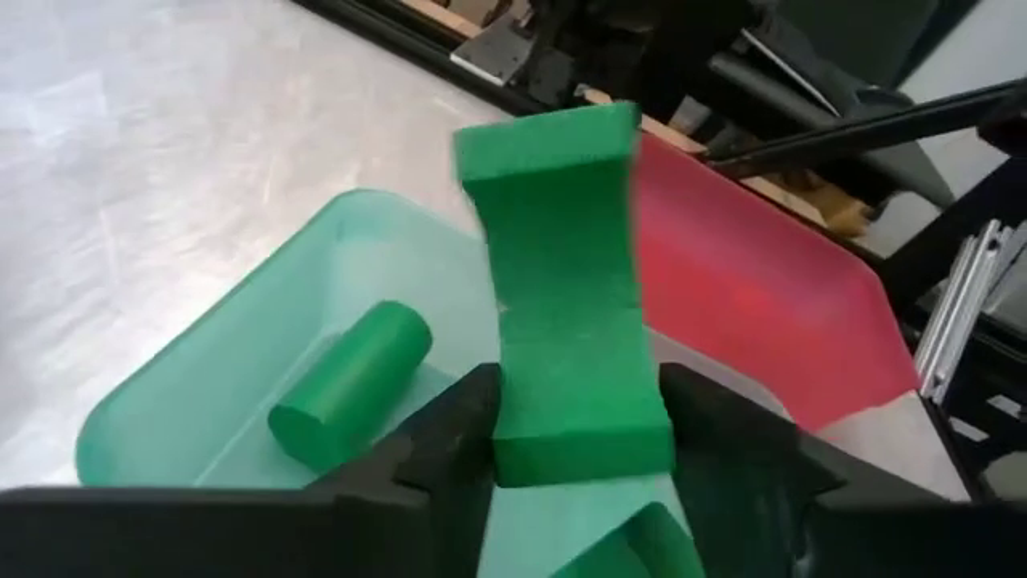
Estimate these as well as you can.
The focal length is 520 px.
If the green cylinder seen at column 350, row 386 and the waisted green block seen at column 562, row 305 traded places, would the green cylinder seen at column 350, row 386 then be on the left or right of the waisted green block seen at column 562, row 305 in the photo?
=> right
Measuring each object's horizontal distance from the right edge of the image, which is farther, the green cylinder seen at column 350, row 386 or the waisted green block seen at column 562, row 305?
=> the green cylinder
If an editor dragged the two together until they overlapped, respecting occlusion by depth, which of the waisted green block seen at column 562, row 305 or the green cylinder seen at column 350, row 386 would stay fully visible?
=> the waisted green block
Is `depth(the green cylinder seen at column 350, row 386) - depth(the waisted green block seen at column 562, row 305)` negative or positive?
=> positive
